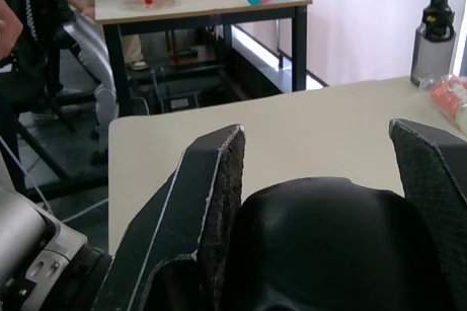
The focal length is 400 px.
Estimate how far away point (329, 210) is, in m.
0.076
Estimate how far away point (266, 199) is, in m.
0.083
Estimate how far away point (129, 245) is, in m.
0.060
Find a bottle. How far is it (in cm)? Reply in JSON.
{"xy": [435, 34], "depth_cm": 88.3}
